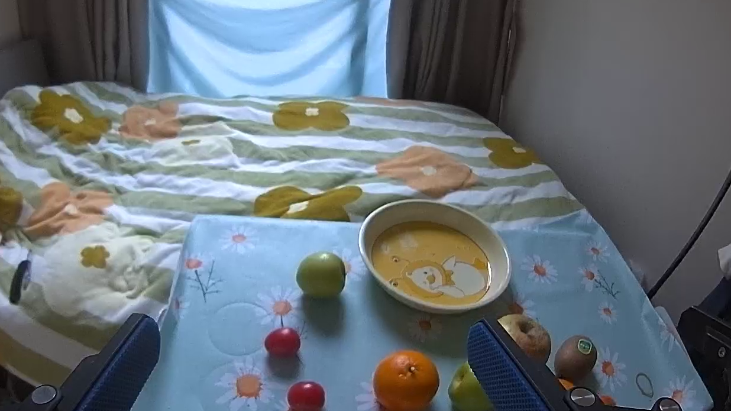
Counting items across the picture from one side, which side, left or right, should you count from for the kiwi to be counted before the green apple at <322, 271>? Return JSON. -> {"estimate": "right"}
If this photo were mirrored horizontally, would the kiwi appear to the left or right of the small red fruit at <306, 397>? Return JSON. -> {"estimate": "left"}
